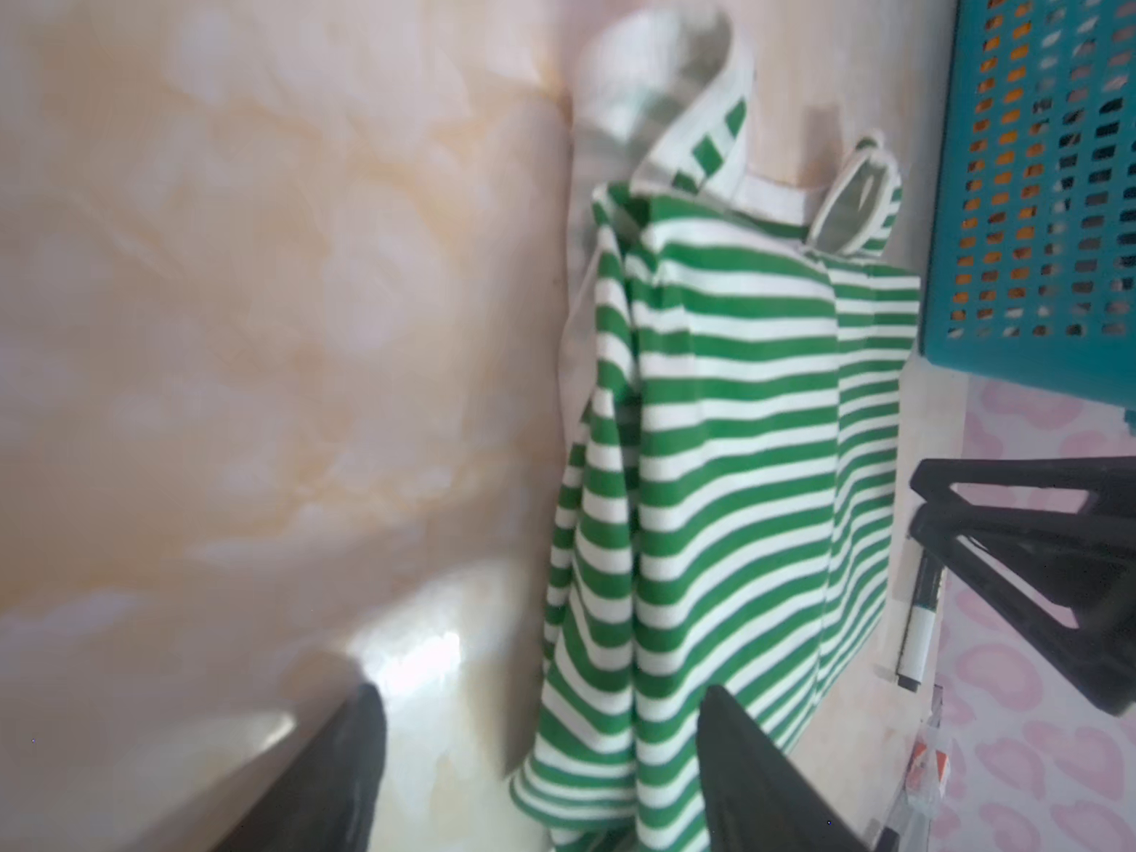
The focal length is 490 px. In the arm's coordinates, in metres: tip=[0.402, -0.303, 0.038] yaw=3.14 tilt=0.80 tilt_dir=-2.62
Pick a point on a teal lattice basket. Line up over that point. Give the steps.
Teal lattice basket: pixel (1065, 190)
Where the gripper would land: (465, 663)
Gap right in the image ≈ 0.334 m
Gap up in the image ≈ 0.155 m
Image right, in the arm's axes = (cos(yaw), sin(yaw)) = (cos(3.14), sin(3.14)) = (-1.000, 0.002)
Image up, in the arm's axes = (-sin(yaw), cos(yaw)) = (-0.002, -1.000)
Move = gap right × image right + gap up × image up = 0.334 × (-1.000, 0.002) + 0.155 × (-0.002, -1.000) = (-0.334, -0.154) m
New position = tip + move = (0.402, -0.303) + (-0.334, -0.154) = (0.068, -0.457) m
Length of the move = √((-0.334)² + (-0.154)²) = 0.368 m
Lined up to begin with (within 0.02 m)? 0.368 ≥ 0.02, so no
